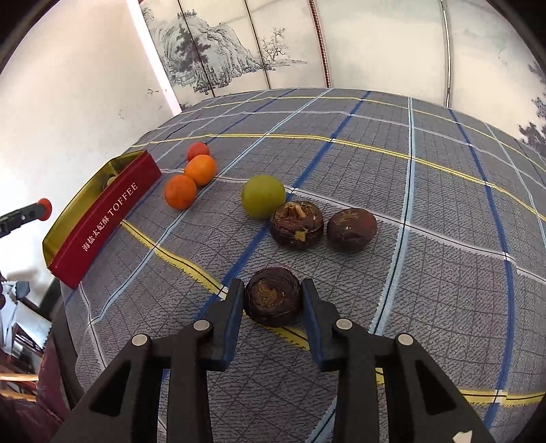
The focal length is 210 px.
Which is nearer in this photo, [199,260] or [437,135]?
[199,260]

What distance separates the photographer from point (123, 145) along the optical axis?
4.324 ft

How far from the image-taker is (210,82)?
3.877 feet

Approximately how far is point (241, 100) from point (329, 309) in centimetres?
61.5

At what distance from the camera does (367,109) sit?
30.2cm

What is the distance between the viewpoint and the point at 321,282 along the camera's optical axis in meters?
0.129

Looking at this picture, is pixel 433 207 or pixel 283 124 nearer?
pixel 433 207

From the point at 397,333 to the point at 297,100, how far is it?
0.463 meters

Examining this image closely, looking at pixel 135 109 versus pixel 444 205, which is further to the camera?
pixel 135 109

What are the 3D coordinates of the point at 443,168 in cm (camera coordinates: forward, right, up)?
(17.0, 19.4, 7.1)

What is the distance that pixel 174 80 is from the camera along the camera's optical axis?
4.223ft

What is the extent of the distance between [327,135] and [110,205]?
1.017 ft

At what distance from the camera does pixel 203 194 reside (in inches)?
8.86

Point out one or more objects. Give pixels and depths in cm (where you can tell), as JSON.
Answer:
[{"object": "dark water chestnut", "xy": [273, 296]}, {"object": "checked tablecloth", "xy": [427, 273], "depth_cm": 11.1}]

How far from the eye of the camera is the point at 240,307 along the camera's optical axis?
3.81 inches

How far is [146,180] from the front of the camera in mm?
270

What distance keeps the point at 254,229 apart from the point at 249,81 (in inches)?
50.81

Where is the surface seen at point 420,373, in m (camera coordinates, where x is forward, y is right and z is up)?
(0.044, 0.049, -0.047)
